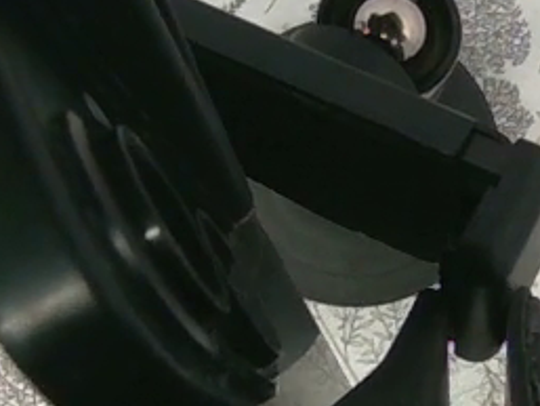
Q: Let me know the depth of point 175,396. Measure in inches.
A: 2.5in
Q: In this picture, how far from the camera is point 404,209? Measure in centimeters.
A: 14.7cm
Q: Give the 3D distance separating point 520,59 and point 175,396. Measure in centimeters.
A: 32.6cm
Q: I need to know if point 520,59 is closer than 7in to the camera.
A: No
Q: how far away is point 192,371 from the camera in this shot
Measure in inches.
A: 2.6in
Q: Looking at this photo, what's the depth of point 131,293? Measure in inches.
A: 2.5in
